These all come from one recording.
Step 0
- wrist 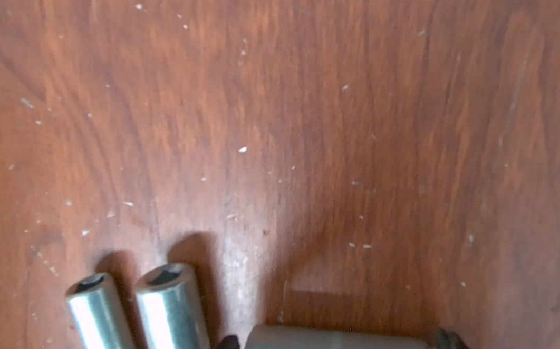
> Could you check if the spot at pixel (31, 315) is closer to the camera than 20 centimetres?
Yes.
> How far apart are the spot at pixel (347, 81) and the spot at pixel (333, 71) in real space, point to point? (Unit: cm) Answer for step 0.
It's about 0.4 centimetres.
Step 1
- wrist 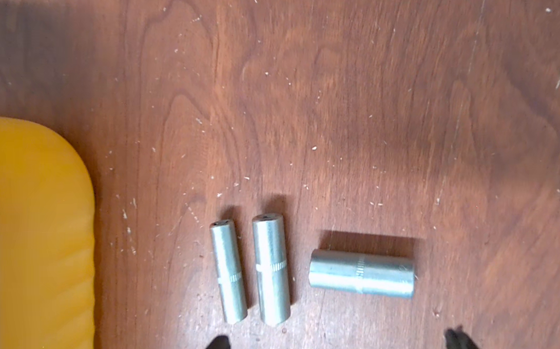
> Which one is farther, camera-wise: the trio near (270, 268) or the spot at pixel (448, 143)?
Looks like the trio near (270, 268).
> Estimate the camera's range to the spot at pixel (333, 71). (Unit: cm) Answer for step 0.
The spot at pixel (333, 71) sits about 8.3 centimetres away.
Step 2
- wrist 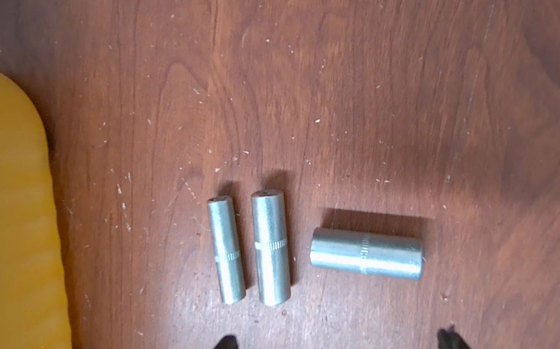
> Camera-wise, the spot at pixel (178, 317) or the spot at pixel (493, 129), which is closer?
The spot at pixel (493, 129) is the nearer one.
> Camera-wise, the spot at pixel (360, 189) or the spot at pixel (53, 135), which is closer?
The spot at pixel (360, 189) is nearer the lens.
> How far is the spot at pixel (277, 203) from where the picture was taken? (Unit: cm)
Around 16.1 centimetres.
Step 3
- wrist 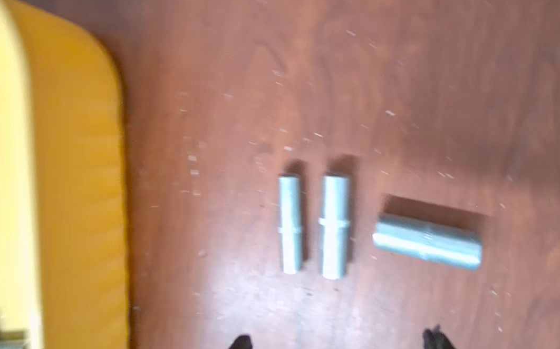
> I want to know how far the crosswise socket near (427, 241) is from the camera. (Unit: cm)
Estimated at 15.2 centimetres.
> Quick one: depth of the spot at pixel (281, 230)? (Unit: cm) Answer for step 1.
Close to 17.3 centimetres.
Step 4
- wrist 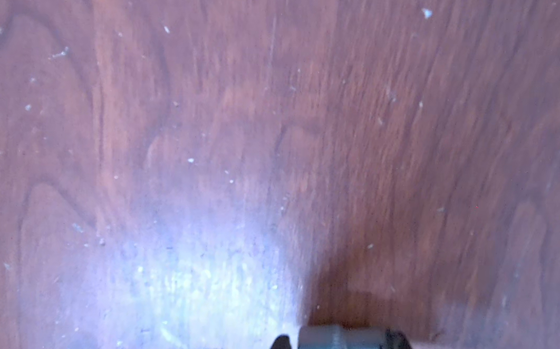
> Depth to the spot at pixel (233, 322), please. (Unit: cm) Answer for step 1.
It's 18.6 centimetres away.
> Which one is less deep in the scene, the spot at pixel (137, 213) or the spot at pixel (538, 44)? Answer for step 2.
The spot at pixel (538, 44) is in front.
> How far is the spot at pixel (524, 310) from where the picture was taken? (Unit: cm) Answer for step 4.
Approximately 8.7 centimetres.
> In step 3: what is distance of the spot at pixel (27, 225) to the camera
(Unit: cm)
Approximately 15.9 centimetres.
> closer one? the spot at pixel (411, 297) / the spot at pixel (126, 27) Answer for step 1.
The spot at pixel (411, 297), by the look of it.
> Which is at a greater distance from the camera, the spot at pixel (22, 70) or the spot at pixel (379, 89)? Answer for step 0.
That's the spot at pixel (22, 70).
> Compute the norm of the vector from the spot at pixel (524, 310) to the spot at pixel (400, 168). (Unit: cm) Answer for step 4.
Best guess: 5.0 centimetres.
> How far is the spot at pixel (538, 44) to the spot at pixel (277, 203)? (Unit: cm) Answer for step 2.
It comes to 12.6 centimetres.
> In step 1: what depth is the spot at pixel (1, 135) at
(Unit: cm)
About 17.6 centimetres.
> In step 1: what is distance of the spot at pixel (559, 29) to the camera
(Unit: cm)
12.9 centimetres.
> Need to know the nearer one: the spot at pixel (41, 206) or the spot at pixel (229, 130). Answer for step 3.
The spot at pixel (41, 206), I think.
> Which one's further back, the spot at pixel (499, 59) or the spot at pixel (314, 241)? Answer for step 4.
Farther: the spot at pixel (314, 241)
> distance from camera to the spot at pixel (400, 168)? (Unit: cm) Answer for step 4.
The depth is 8.8 centimetres.
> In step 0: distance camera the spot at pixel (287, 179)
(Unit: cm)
I'd say 9.4 centimetres.
